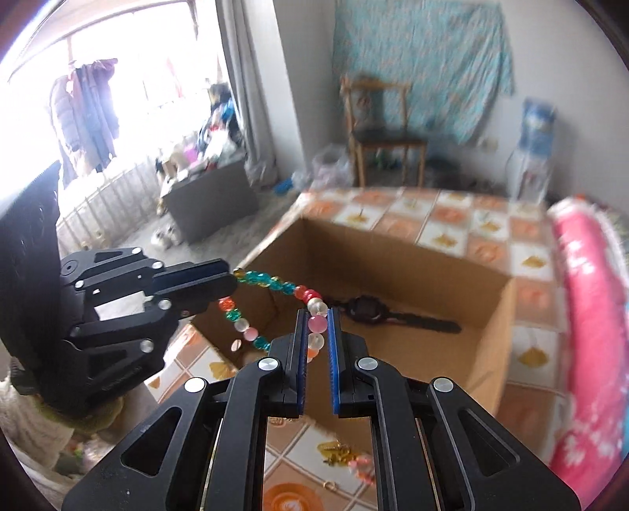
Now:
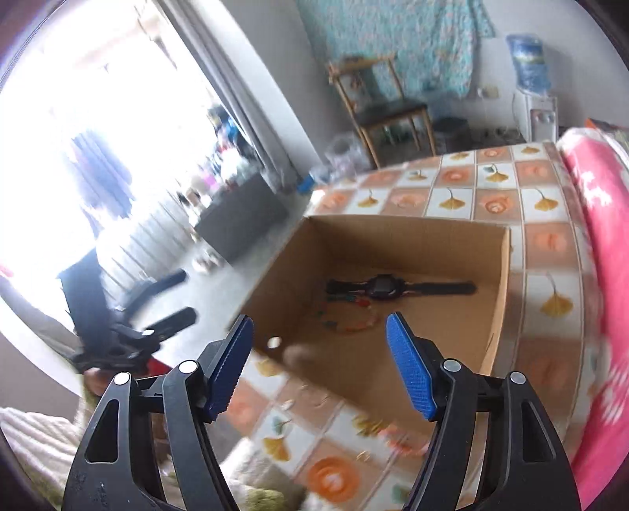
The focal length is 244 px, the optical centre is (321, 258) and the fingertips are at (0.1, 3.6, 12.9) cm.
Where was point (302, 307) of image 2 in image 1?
[274, 312]
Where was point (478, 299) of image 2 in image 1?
[461, 339]
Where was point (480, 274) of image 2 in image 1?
[466, 316]
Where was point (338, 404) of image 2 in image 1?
[304, 426]
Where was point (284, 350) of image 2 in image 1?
[246, 354]
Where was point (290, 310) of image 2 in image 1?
[261, 312]
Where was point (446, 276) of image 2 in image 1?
[432, 311]
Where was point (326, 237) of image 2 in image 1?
[314, 243]
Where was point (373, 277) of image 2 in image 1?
[356, 297]
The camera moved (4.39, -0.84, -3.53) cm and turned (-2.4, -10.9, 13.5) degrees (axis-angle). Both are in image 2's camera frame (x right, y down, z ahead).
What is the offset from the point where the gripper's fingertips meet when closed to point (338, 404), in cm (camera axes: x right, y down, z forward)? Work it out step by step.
In image 1: (304, 426)
Lens distortion: noticeable, but triangulation still works here
With the camera's turn undone = (304, 426) rotated by (2.4, 10.9, -13.5) degrees = (388, 408)
Disparity in x = 388 - 338 = 50 px
Pixels from centre = 388 - 321 = 67 px
Depth = (focal length * move right - pixels from centre * move ahead) / disparity = (244 * 4.39 - 67 * (-3.53)) / 50 = (1071.16 - (-236.51)) / 50 = 1307.67 / 50 = 26.2 cm
Right of the camera ~ 2.2 cm
Down from the camera ~ 18.2 cm
From the fingertips = (right, down, depth) - fingertips = (2.2, 18.2, 26.2) - (0.1, 3.6, 12.9) = (2.1, 14.6, 13.3) cm
Would closing now pinch that exact spot? no
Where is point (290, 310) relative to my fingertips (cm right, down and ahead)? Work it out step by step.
In image 1: (261, 312)
Lens distortion: small
With the camera's turn undone = (261, 312) rotated by (2.4, 10.9, -13.5) degrees = (321, 307)
Disparity in x = 321 - 290 = 31 px
Pixels from centre = 321 - 321 = 0 px
Depth = (focal length * move right - pixels from centre * move ahead) / disparity = (244 * 4.39 - 0 * (-3.53)) / 31 = (1071.16 - 0) / 31 = 1071.16 / 31 = 34.6 cm
Right of the camera = (x - centre x) * depth / focal length = (290 - 321) * 34.6 / 244 = -4.4 cm
Down from the camera = (y - centre y) * depth / focal length = (310 - 258) * 34.6 / 244 = 7.4 cm
From the fingertips = (right, down, depth) - fingertips = (-4.4, 7.4, 34.6) - (0.1, 3.6, 12.9) = (-4.5, 3.8, 21.7) cm
Would closing now pinch that exact spot? no
